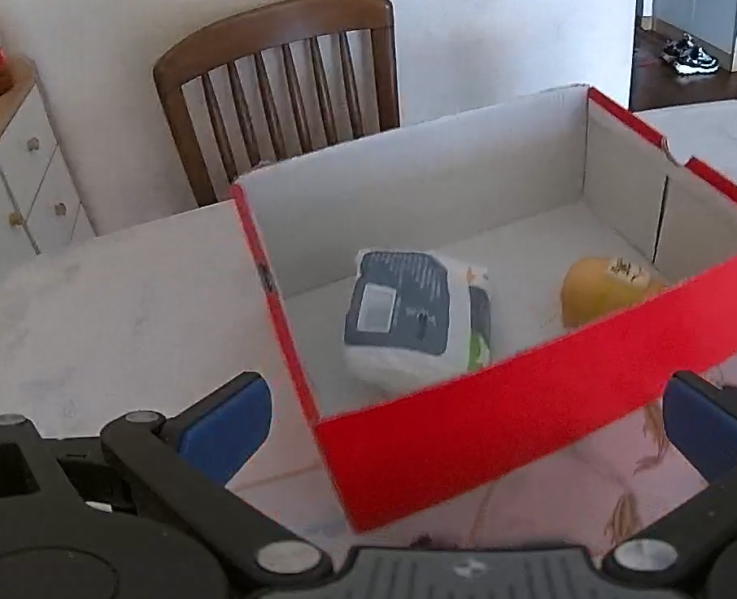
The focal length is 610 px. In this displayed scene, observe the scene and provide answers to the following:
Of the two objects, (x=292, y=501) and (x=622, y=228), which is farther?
(x=622, y=228)

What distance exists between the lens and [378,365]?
341mm

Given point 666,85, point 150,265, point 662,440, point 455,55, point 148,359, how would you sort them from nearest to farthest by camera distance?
point 662,440 < point 148,359 < point 150,265 < point 455,55 < point 666,85

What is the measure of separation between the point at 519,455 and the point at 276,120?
0.945 metres

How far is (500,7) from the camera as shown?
113.6 centimetres

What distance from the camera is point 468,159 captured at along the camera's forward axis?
0.436 metres

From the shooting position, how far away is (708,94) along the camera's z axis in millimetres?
2184

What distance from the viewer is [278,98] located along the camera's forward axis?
43.69 inches

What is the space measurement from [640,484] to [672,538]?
0.920 feet

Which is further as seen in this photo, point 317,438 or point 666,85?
point 666,85

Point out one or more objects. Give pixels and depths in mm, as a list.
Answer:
- red cardboard box (556, 399): 288 mm
- yellow toy (609, 289): 357 mm

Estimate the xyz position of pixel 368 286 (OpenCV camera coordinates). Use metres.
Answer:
(0.000, -0.008, 0.367)

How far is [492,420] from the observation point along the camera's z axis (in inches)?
10.93

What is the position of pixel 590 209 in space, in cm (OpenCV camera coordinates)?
(18.5, -7.4, 48.4)

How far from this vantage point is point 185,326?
17.94 inches

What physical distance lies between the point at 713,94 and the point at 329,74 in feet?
6.289

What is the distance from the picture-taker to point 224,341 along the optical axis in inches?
17.29

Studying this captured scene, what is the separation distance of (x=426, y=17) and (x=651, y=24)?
2244mm
